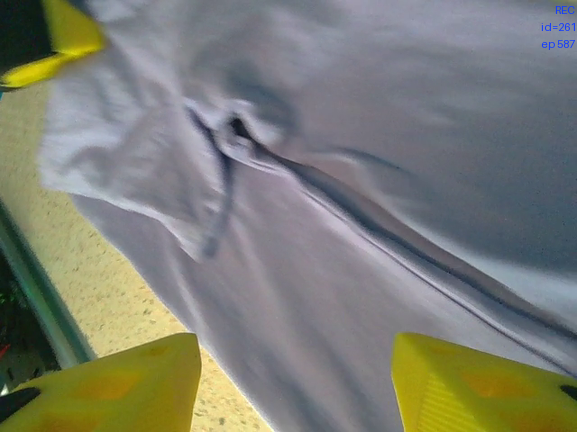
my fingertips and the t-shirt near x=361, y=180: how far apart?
The fingertips are 11.6 cm from the t-shirt near x=361, y=180.

